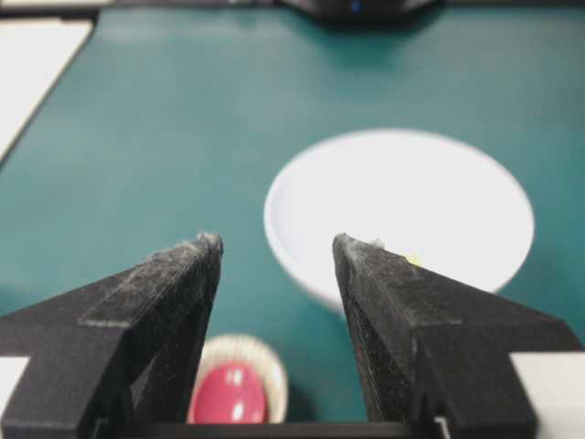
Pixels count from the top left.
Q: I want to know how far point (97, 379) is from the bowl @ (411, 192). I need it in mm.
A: 355
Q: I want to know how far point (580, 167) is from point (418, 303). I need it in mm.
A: 442
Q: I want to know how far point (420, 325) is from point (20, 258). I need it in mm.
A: 398
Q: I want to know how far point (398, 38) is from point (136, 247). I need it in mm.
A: 389
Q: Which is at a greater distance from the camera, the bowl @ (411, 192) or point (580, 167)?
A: point (580, 167)
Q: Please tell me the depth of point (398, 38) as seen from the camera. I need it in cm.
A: 65.0
